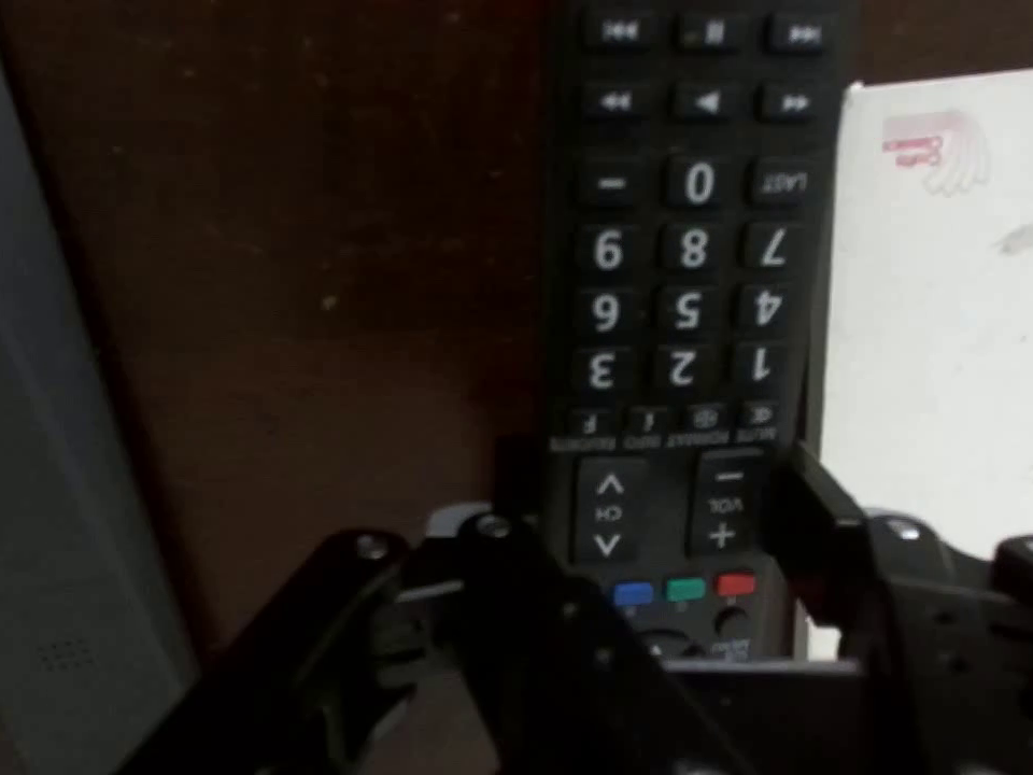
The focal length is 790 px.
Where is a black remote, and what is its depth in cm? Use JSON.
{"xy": [697, 84], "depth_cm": 12.1}
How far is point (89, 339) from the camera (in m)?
0.175
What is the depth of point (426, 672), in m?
0.120
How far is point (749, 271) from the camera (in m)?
0.135
